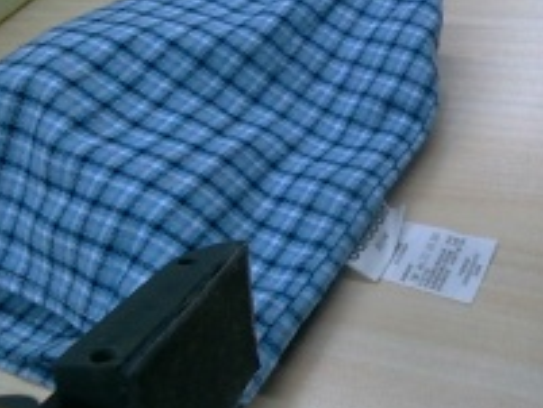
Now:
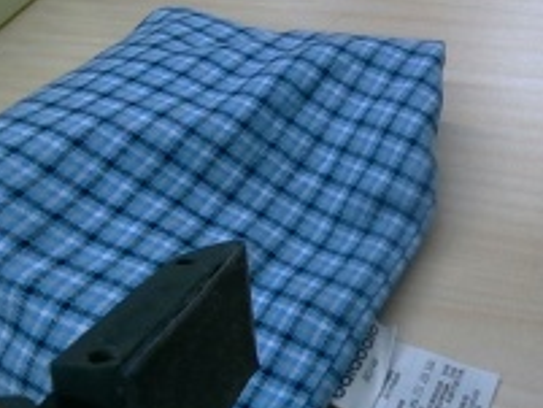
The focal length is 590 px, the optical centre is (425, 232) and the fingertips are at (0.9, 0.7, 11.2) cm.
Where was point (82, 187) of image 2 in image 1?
[126, 84]
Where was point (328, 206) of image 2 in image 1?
[341, 110]
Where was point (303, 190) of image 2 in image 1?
[320, 97]
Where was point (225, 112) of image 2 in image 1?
[250, 27]
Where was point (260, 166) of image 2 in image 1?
[281, 74]
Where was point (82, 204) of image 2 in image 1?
[127, 97]
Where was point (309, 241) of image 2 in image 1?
[325, 139]
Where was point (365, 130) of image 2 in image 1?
[374, 45]
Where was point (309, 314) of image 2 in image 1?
[327, 189]
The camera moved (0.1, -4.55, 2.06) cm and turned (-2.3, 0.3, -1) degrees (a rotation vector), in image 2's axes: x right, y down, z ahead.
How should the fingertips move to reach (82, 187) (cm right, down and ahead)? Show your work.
Same point in image 1: (126, 84)
Lens distortion: small
Corrected for the turn = (126, 84) rotated by (2.3, -0.3, 1) degrees = (122, 53)
Shift in y = 53 - 187 = -134 px
Pixels from centre = 53 - 232 = -179 px
Depth = (focal length · move down - pixels from centre · move ahead) / shift = (590 · (-4.55) - (-179) · 2.06) / (-134) = (-2684.5 - (-368.74)) / (-134) = -2315.76 / (-134) = 17.3 cm
Right of the camera = (x - centre x) · depth / focal length = (82 - 425) · 17.3 / 590 = -10.1 cm
Down from the camera = (y - centre y) · depth / focal length = (187 - 232) · 17.3 / 590 = -1.3 cm
From the fingertips = (right, down, depth) - fingertips = (-10.1, -1.3, 17.3) - (0.9, 0.7, 11.2) = (-11.0, -2.0, 6.1) cm
Between the fingers? no
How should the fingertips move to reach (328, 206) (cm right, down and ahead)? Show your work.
Same point in image 1: (341, 110)
Lens distortion: small
Corrected for the turn = (341, 110) rotated by (2.3, -0.3, 1) degrees = (339, 83)
Shift in y = 83 - 206 = -123 px
Pixels from centre = 83 - 232 = -149 px
Depth = (focal length · move down - pixels from centre · move ahead) / shift = (590 · (-4.55) - (-149) · 2.06) / (-123) = (-2684.5 - (-306.94)) / (-123) = -2377.56 / (-123) = 19.3 cm
Right of the camera = (x - centre x) · depth / focal length = (328 - 425) · 19.3 / 590 = -3.2 cm
Down from the camera = (y - centre y) · depth / focal length = (206 - 232) · 19.3 / 590 = -0.9 cm
From the fingertips = (right, down, depth) - fingertips = (-3.2, -0.9, 19.3) - (0.9, 0.7, 11.2) = (-4.1, -1.6, 8.1) cm
Between the fingers? no
